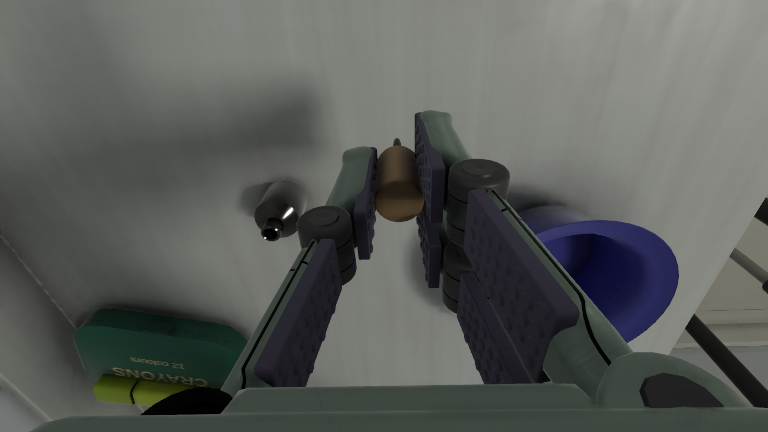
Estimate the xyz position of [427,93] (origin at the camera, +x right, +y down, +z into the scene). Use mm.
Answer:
(27, -76, 220)

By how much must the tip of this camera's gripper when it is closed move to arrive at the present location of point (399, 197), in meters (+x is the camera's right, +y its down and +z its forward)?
(0.000, 0.004, -0.010)

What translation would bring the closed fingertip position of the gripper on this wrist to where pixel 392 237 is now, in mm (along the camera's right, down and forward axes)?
(2, 28, 152)

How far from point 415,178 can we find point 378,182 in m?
0.01

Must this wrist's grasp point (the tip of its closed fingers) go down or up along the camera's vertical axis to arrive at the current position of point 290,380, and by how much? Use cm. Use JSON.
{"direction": "down", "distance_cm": 4.1}

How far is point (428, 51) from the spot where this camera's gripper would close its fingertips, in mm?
117

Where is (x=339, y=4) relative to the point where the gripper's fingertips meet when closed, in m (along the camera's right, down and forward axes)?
(-0.029, -0.106, 0.064)

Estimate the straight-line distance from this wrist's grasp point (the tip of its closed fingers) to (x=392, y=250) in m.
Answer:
0.16

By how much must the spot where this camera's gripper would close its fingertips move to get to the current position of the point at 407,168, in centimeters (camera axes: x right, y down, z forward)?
(0.3, -0.6, -0.5)

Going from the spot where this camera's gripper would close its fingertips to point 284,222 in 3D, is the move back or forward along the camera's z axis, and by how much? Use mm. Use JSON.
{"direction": "forward", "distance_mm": 102}

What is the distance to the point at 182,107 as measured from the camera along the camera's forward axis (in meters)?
0.23

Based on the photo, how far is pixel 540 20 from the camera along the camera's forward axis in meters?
0.20

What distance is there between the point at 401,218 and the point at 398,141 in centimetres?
5.2

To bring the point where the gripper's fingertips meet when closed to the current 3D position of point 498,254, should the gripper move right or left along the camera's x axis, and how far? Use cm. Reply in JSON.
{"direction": "right", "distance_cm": 1.8}

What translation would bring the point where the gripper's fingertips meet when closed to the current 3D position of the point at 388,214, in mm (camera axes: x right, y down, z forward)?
(-3, 10, -7)

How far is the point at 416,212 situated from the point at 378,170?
0.90 inches

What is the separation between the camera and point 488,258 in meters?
0.07

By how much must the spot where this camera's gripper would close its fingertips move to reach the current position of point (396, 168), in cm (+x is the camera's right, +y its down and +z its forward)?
(0.0, -0.6, -0.6)

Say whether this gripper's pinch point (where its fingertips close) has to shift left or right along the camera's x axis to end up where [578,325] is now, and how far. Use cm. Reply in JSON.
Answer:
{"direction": "right", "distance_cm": 2.4}

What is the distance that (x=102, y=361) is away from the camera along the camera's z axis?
328 millimetres
